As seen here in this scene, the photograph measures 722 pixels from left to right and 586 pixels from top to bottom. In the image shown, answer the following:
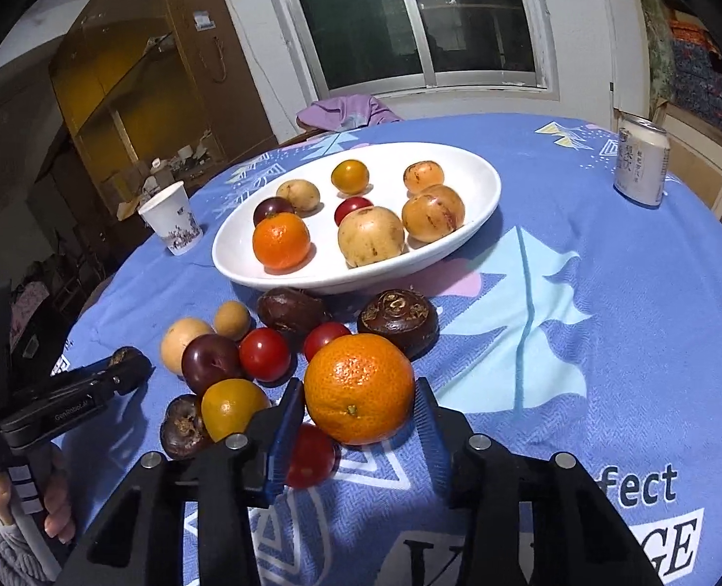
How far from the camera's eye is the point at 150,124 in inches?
49.87

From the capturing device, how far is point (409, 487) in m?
0.105

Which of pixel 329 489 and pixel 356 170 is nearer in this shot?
pixel 329 489

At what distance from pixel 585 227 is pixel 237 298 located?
0.299 meters

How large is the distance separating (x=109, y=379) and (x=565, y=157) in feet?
1.750

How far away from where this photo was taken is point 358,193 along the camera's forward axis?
295 mm

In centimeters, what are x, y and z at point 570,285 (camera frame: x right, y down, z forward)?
(12.7, -0.7, 14.9)

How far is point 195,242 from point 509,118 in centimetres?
57.3

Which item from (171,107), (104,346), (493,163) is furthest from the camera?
(171,107)

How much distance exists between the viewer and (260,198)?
1.027ft

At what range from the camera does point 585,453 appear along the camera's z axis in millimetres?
89

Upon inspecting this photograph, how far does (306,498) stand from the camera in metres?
0.109

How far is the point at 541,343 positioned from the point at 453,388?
52mm

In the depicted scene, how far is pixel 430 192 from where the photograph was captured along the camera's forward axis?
183 mm

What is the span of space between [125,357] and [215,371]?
114mm

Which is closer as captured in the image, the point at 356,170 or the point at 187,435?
the point at 187,435

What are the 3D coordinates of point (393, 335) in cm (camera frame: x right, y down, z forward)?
(1.6, 2.1, 14.5)

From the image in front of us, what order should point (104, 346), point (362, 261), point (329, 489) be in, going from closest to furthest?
point (329, 489) < point (362, 261) < point (104, 346)

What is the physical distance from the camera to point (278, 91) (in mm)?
1180

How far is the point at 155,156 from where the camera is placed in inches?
56.05

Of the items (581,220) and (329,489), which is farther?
(581,220)

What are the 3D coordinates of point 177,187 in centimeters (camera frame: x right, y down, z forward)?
(-23.5, -14.0, 31.5)

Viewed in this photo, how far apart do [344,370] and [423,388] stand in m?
0.030
